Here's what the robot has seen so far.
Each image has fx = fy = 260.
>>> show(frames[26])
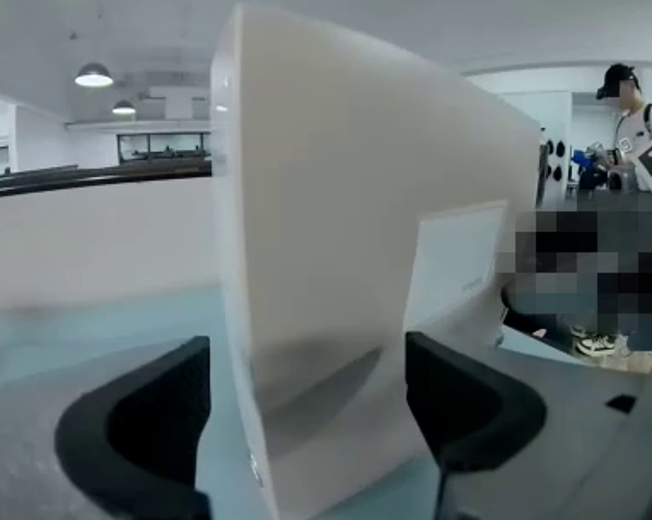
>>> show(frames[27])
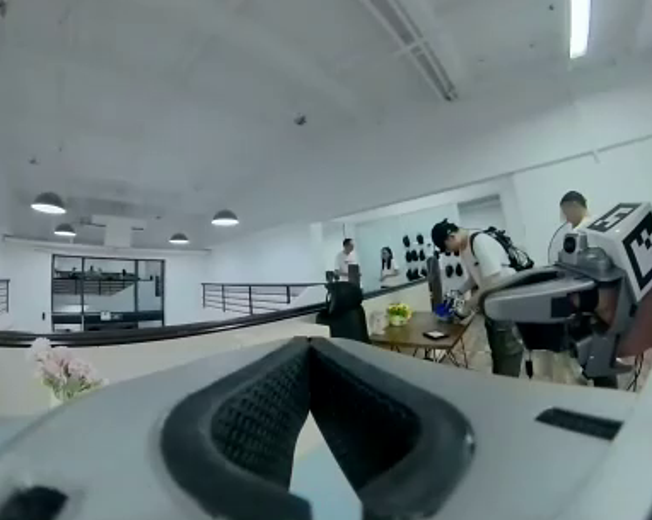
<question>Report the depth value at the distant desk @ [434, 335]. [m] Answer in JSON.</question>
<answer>{"value_m": 1.63}</answer>
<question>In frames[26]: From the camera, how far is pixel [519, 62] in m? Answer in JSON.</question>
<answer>{"value_m": 1.92}</answer>
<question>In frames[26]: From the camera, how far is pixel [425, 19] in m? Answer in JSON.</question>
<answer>{"value_m": 2.39}</answer>
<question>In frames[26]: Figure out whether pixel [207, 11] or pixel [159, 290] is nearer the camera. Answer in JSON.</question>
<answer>{"value": "pixel [159, 290]"}</answer>
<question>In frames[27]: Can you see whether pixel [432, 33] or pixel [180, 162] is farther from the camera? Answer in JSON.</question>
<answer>{"value": "pixel [180, 162]"}</answer>
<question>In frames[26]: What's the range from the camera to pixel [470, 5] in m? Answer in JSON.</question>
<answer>{"value_m": 1.92}</answer>
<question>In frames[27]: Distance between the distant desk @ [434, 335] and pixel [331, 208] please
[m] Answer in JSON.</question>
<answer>{"value_m": 3.17}</answer>
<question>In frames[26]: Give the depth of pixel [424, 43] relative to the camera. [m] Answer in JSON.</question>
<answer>{"value_m": 2.61}</answer>
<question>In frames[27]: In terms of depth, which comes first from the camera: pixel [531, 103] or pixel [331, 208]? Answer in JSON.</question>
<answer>{"value": "pixel [531, 103]"}</answer>
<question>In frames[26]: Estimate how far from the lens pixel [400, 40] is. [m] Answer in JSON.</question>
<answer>{"value_m": 2.81}</answer>
